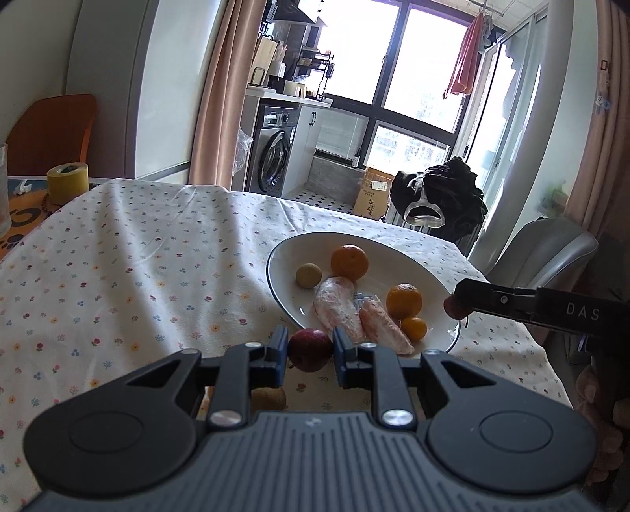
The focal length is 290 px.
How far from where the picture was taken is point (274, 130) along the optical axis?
169.1cm

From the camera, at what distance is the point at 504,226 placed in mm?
1113

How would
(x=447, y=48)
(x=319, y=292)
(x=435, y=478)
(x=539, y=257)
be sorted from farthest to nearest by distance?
(x=447, y=48) → (x=539, y=257) → (x=319, y=292) → (x=435, y=478)

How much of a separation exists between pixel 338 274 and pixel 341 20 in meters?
2.959

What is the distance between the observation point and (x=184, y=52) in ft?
2.484

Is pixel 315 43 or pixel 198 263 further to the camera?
pixel 315 43

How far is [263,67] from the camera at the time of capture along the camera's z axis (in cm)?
143.1

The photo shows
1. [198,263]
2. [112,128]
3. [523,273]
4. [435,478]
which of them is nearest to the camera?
[435,478]

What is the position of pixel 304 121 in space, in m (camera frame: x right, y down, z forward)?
(-0.058, -1.111, 2.112)

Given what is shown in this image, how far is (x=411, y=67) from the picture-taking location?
2.129 metres

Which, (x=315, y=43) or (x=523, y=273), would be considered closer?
(x=523, y=273)

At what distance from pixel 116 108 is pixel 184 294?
0.874 meters

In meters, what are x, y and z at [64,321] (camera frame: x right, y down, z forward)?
(-0.215, 0.051, 0.183)

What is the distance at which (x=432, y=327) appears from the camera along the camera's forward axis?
0.931ft

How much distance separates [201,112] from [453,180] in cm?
108.0

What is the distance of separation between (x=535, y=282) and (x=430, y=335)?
0.856 m

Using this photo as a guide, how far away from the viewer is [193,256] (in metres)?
0.317

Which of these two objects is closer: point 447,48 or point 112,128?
point 112,128

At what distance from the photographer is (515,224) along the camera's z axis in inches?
42.48

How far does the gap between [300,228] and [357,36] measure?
2.765m

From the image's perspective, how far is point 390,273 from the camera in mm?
355

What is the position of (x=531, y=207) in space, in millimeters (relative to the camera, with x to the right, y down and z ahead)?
(1000, -250, 1036)
